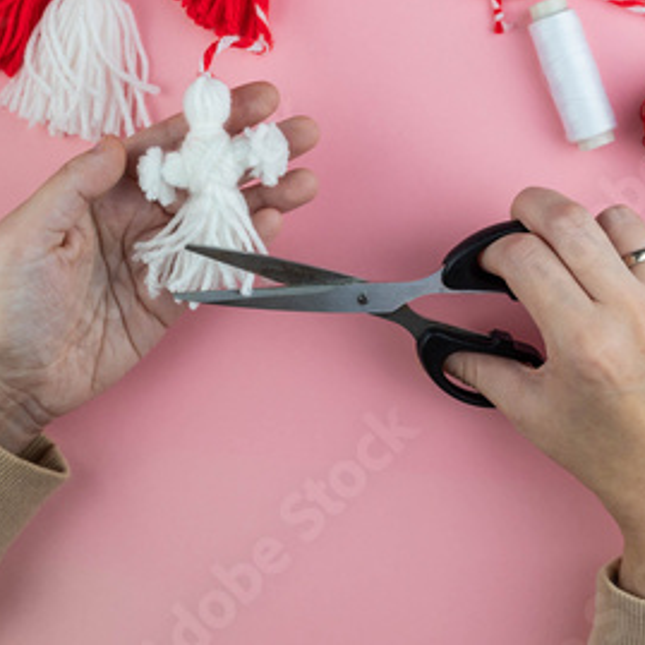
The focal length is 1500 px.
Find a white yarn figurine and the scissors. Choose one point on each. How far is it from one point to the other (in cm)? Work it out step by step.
White yarn figurine: pixel (207, 193), depth ≈ 60.6 cm
Scissors: pixel (387, 303), depth ≈ 62.2 cm
Difference across the image ≈ 8.7 cm
Depth difference = 62.2 - 60.6 = 1.6 cm
Distance = sqrt(difference across the image^2 + depth difference^2) = sqrt(8.7^2 + 1.6^2) = 8.8 cm
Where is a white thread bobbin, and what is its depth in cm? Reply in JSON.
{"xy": [571, 75], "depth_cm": 65.8}
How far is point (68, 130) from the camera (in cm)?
68.9
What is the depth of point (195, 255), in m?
0.618
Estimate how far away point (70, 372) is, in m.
0.651
